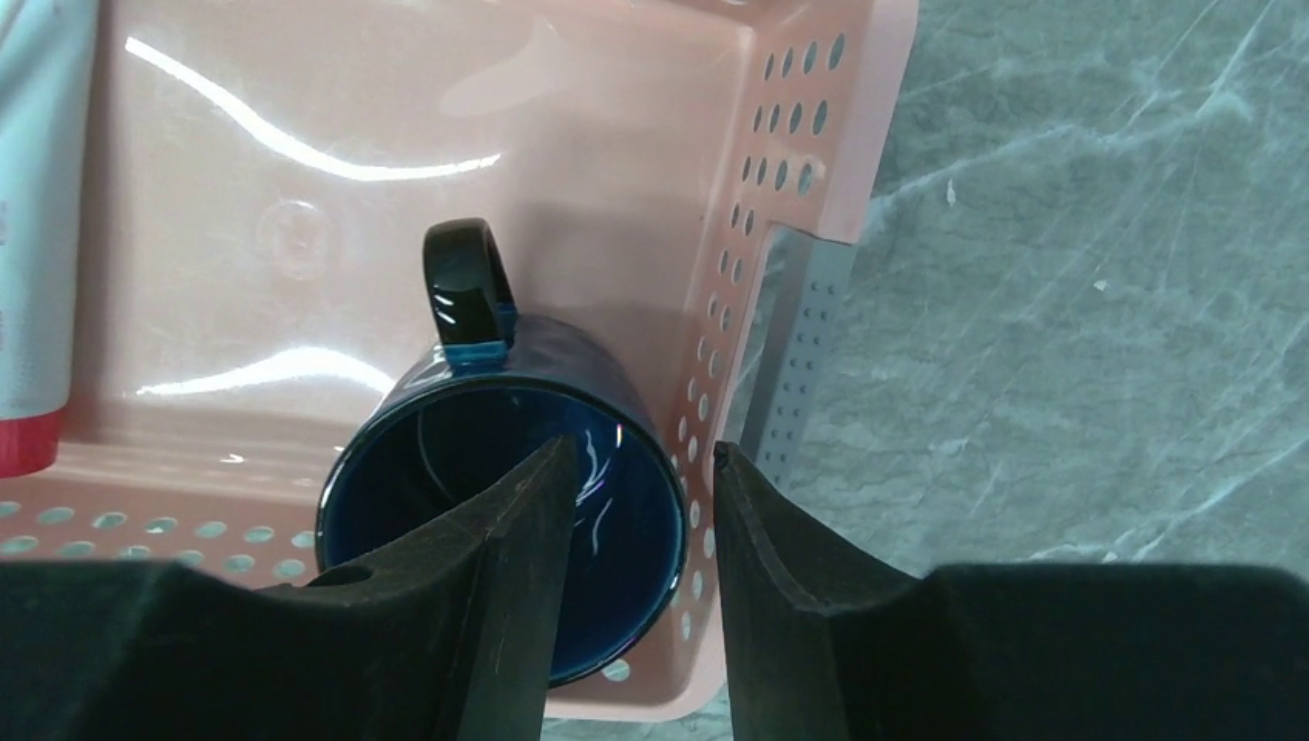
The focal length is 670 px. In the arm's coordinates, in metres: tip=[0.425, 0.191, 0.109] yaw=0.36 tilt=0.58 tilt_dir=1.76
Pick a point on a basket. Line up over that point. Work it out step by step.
Basket: at (803, 153)
Spot straight below the gripper: (637, 428)
Error right in the picture ≈ 0.043 m
Error up in the picture ≈ 0.063 m
Picture right, in the arm's axes = (cos(yaw), sin(yaw)) = (cos(0.36), sin(0.36)) = (0.936, 0.352)
Picture up, in the arm's axes = (-sin(yaw), cos(yaw)) = (-0.352, 0.936)
Move = error right * picture right + error up * picture up = 0.043 * (0.936, 0.352) + 0.063 * (-0.352, 0.936) = (0.018, 0.074) m
New position = tip + move = (0.425, 0.191) + (0.018, 0.074) = (0.443, 0.265) m
Length of the move = sqrt(0.018^2 + 0.074^2) = 0.076 m
Lined up before the move (within 0.02 m)? 0.076 >= 0.02, so no
